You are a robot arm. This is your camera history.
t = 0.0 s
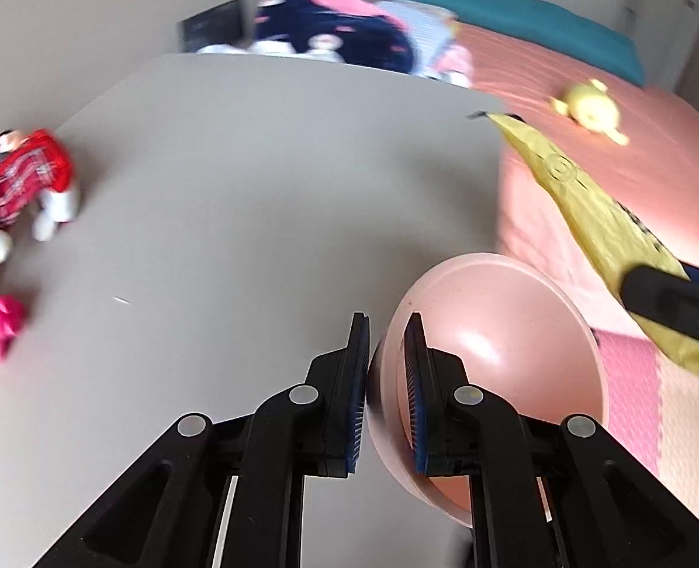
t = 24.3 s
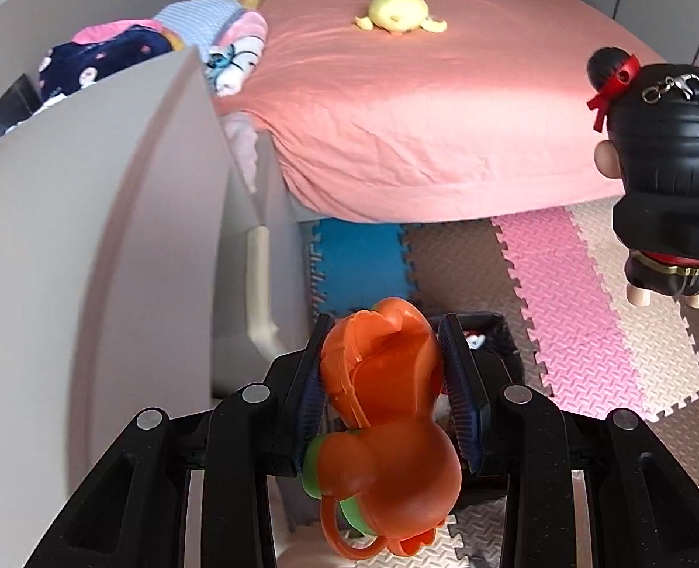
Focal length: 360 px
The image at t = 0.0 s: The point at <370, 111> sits 0.287 metres from the camera.
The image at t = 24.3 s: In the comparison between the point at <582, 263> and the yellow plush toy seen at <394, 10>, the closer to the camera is the yellow plush toy seen at <394, 10>.
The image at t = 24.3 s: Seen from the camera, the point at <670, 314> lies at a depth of 0.762 metres.
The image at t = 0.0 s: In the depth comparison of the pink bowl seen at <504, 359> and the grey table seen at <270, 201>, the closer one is the pink bowl.
